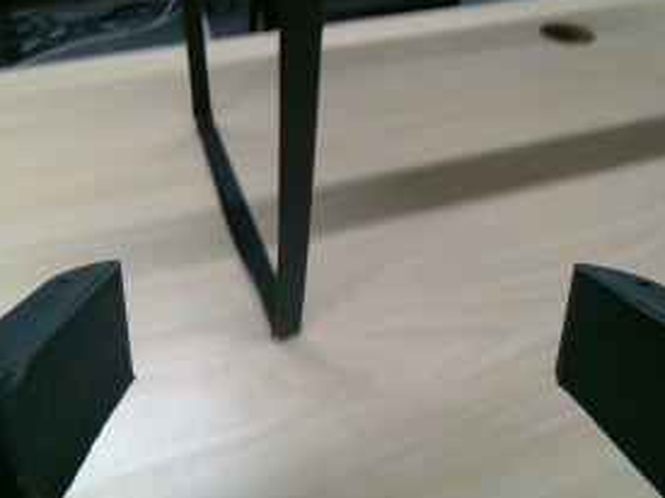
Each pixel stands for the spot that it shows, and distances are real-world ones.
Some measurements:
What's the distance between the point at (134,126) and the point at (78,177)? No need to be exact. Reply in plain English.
~0.06 m

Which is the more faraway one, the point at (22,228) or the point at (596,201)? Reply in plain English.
The point at (596,201).

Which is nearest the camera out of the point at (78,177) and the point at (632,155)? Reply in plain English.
The point at (78,177) is in front.

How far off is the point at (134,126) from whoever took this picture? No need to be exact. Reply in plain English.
I'd say 0.34 m.

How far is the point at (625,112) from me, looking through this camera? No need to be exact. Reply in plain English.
About 0.39 m from the camera.

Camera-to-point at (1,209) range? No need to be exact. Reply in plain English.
The point at (1,209) sits about 0.27 m away.

